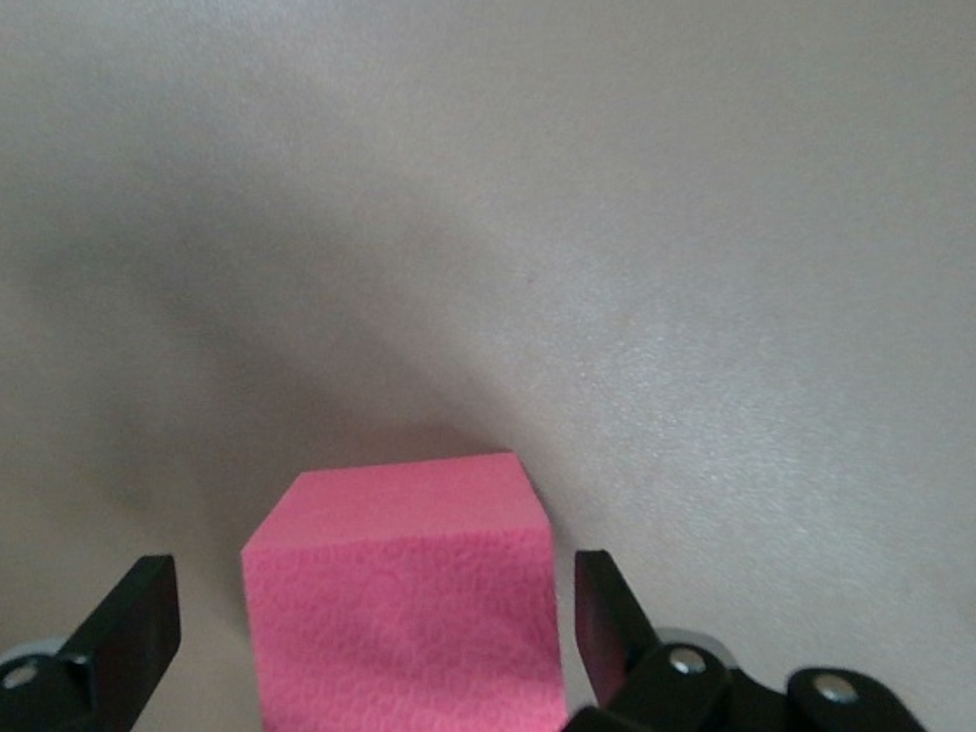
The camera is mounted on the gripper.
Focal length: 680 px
How far does the deep pink block sit from the gripper fingertips in cm?
4.1
